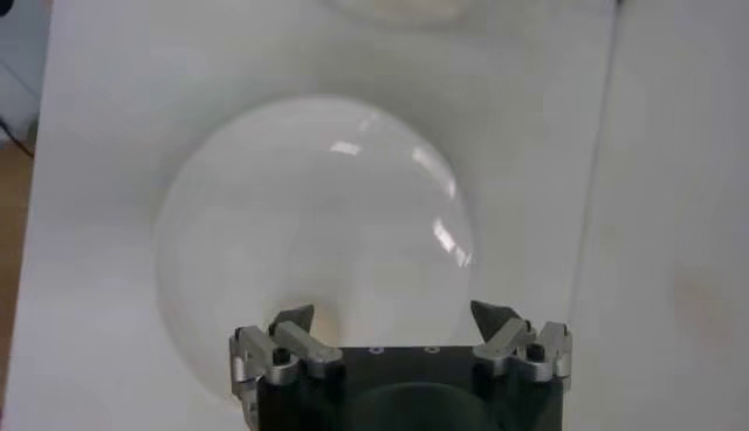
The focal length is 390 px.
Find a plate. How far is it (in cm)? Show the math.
Pixel: (315, 221)
Endpoints: (156, 264), (462, 201)
Apparent size = √((462 - 156)² + (264 - 201)²) = 312 px
Actual size ≈ 30.1 cm
Distance = focal length · actual size / apparent size = 390 · 30.1 / 312 = 37.6 cm
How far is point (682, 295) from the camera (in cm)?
39.9
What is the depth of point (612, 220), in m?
0.480
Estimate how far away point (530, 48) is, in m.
0.455
